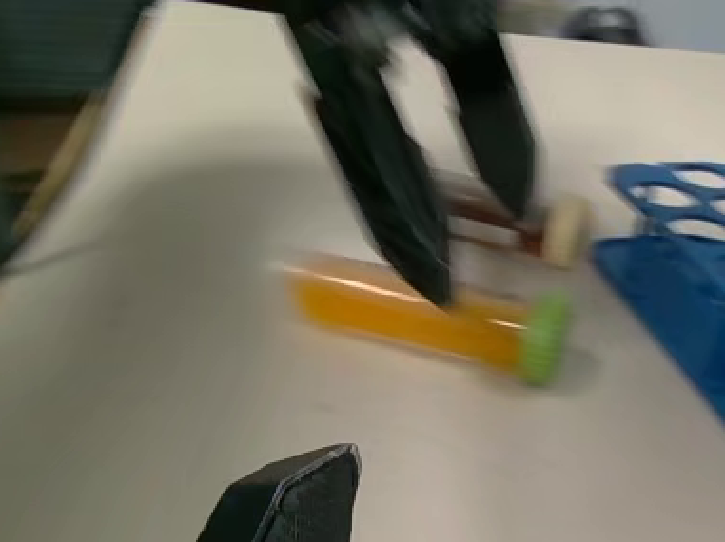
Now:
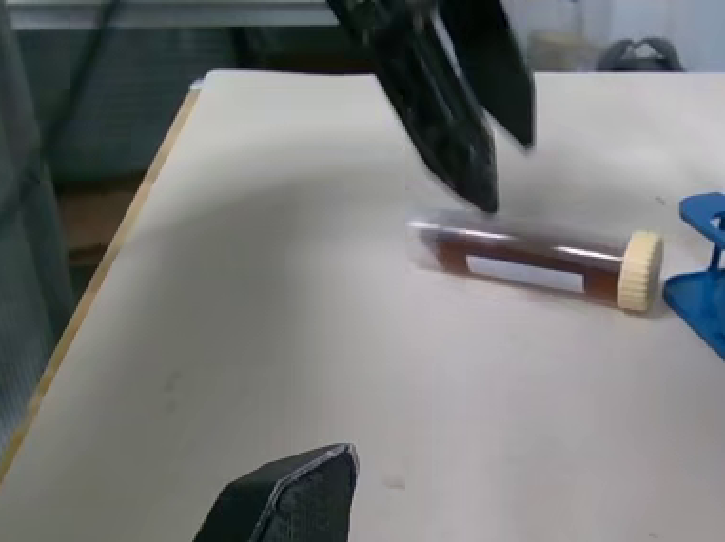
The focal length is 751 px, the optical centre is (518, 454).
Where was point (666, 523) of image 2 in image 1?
[566, 455]
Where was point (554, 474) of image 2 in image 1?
[470, 408]
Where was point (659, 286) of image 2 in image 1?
[584, 247]
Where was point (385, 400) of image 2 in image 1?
[319, 333]
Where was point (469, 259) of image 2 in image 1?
hidden
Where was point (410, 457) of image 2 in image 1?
[339, 385]
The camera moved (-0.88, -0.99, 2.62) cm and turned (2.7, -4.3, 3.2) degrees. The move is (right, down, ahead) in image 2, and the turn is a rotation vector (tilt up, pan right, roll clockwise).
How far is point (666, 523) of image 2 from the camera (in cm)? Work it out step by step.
Same point in image 1: (566, 455)
Lens distortion: small
Without the rotation = (566, 455) rotated by (-2.7, 4.3, -3.2) degrees = (624, 486)
Disparity in x = 624 - 666 = -42 px
Pixels from centre = 624 - 518 = 106 px
Depth = (focal length · move right - pixels from centre · move ahead) / disparity = (751 · (-0.88) - 106 · 2.62) / (-42) = (-660.88 - 277.72) / (-42) = -938.6 / (-42) = 22.3 cm
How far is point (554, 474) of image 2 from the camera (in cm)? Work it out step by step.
Same point in image 1: (470, 408)
Lens distortion: small
Without the rotation = (470, 408) rotated by (-2.7, 4.3, -3.2) degrees = (525, 445)
Disparity in x = 525 - 554 = -29 px
Pixels from centre = 525 - 518 = 7 px
Depth = (focal length · move right - pixels from centre · move ahead) / disparity = (751 · (-0.88) - 7 · 2.62) / (-29) = (-660.88 - 18.34) / (-29) = -679.22 / (-29) = 23.4 cm
